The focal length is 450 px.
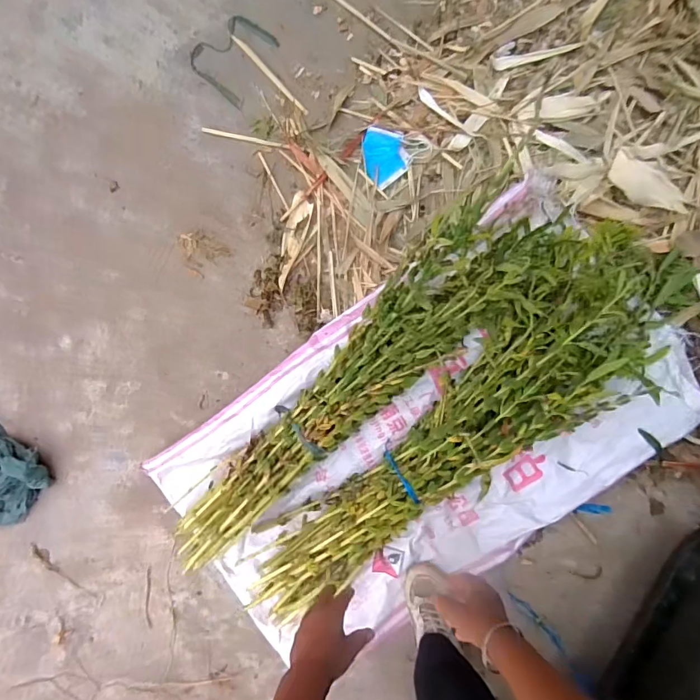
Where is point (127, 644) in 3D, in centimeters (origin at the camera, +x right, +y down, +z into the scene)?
(-50.6, 66.9, 101.2)

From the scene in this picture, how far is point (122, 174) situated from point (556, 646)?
4.723ft

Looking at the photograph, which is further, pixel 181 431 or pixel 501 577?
pixel 181 431

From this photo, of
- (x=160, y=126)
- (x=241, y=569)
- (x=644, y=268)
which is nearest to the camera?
(x=644, y=268)

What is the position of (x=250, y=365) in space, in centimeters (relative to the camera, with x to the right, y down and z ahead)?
(-22.7, 3.5, 101.9)

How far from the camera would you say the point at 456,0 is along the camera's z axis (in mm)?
1019

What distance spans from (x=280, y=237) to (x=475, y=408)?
572mm

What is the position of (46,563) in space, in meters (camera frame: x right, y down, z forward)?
(-0.711, 0.500, 1.043)

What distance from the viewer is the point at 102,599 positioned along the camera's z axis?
103.4 cm

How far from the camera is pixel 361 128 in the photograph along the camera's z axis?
1.012 meters

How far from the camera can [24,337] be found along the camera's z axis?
1080mm

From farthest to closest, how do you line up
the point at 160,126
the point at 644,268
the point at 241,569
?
the point at 160,126
the point at 241,569
the point at 644,268

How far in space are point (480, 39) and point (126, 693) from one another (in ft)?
5.494

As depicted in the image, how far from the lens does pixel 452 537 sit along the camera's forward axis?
0.935m

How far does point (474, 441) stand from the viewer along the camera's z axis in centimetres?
83.2

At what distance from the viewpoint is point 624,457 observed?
893 millimetres

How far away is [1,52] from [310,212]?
36.59 inches

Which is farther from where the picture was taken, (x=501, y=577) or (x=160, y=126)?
(x=160, y=126)

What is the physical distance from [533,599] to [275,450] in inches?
24.30

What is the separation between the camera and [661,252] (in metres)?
0.927

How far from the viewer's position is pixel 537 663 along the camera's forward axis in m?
0.446

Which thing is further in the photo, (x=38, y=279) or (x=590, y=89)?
(x=38, y=279)

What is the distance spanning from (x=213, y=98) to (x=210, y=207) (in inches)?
10.75
